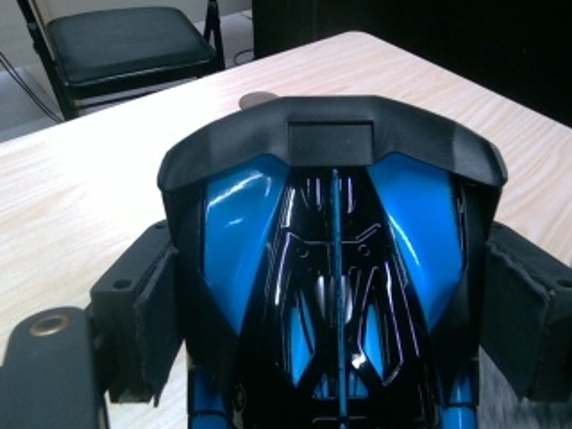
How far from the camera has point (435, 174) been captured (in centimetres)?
7.6

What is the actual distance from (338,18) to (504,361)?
4.234 ft

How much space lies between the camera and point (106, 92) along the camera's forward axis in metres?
0.944

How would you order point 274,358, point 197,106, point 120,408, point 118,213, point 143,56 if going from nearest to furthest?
point 274,358, point 120,408, point 118,213, point 197,106, point 143,56

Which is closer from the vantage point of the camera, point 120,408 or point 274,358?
point 274,358

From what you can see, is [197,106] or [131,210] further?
[197,106]

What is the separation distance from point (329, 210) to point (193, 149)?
0.030 m

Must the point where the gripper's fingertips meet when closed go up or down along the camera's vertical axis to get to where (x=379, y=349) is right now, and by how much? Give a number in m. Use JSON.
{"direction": "down", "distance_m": 0.017}

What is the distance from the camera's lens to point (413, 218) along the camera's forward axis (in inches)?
2.93

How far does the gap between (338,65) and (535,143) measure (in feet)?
0.806

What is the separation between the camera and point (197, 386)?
75 mm

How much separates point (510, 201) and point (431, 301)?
0.318 metres

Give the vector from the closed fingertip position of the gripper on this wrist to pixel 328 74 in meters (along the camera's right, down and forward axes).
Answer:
(0.042, -0.181, 0.365)

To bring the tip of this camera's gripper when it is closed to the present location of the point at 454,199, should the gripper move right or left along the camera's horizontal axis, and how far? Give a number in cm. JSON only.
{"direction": "right", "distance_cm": 2.3}

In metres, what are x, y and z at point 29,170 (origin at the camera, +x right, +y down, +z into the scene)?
(-0.219, -0.038, 0.330)

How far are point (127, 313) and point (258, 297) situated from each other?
0.075 ft

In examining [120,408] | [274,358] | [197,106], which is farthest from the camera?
[197,106]

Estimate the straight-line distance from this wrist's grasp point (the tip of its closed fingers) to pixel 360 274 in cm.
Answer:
4.1

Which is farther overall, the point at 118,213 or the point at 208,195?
the point at 118,213

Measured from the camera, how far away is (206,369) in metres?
0.076

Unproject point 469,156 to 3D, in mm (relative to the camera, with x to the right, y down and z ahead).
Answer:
(36, -11, 76)

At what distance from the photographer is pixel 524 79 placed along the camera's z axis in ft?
2.706

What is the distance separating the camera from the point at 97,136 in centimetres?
36.7

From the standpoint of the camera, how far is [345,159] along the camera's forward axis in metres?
0.077

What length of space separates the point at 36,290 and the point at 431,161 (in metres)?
0.269

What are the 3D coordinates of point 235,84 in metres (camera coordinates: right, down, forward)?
(-0.059, -0.150, 0.448)

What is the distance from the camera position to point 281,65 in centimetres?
48.9
